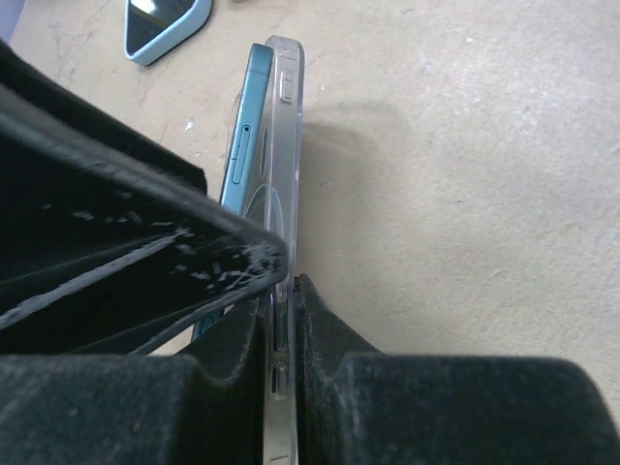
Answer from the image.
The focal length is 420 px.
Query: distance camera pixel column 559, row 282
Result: 12.5 cm from the camera.
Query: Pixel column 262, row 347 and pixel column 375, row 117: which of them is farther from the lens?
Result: I think pixel column 375, row 117.
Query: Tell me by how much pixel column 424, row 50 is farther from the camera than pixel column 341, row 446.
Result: 13.3 cm more distance.
